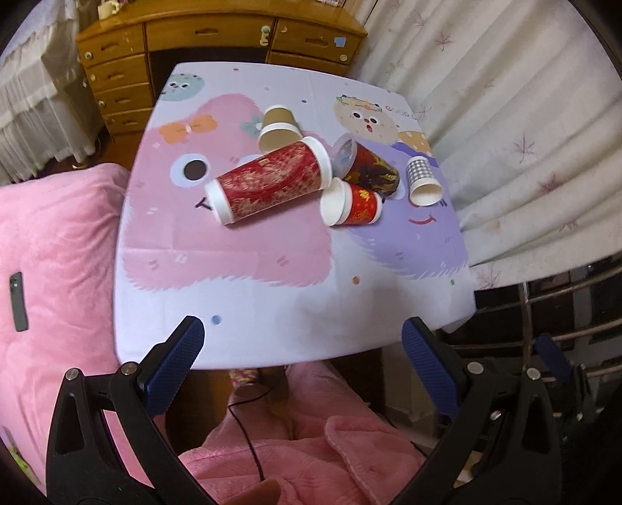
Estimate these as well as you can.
Between pixel (x=388, y=359) and pixel (x=310, y=197), the one that comes first in depth is pixel (x=310, y=197).
Of pixel (x=179, y=298) and pixel (x=435, y=313), the one sitting further away is pixel (x=435, y=313).
From the camera's viewpoint, the closer of pixel (x=493, y=326) and pixel (x=144, y=238) is pixel (x=144, y=238).
Straight-line distance, pixel (x=144, y=238) to pixel (x=435, y=313): 522 millimeters.
The actual distance between pixel (x=251, y=175) and pixel (x=310, y=197) is close to 123 millimeters.
